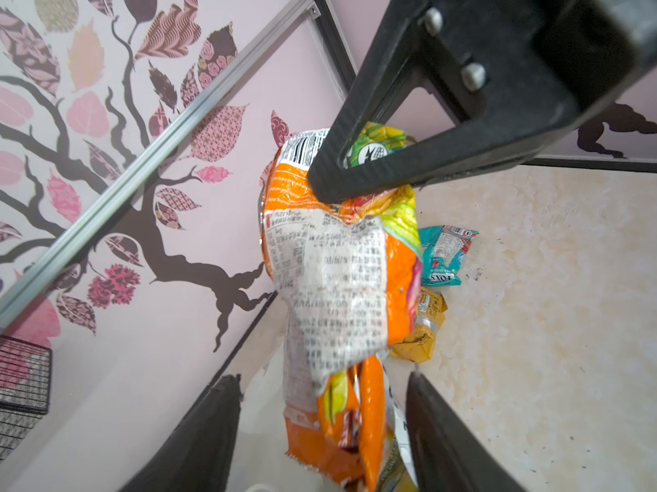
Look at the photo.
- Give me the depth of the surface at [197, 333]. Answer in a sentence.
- The camera sees the surface at [197, 333] at a depth of 66.7 cm.
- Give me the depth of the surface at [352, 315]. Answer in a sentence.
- The camera sees the surface at [352, 315] at a depth of 8.7 cm.
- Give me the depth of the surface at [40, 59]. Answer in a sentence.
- The camera sees the surface at [40, 59] at a depth of 37.9 cm.
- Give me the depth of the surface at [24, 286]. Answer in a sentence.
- The camera sees the surface at [24, 286] at a depth of 41.0 cm.
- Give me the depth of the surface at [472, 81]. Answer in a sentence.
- The camera sees the surface at [472, 81] at a depth of 7.9 cm.
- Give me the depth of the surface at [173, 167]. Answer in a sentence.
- The camera sees the surface at [173, 167] at a depth of 54.3 cm.
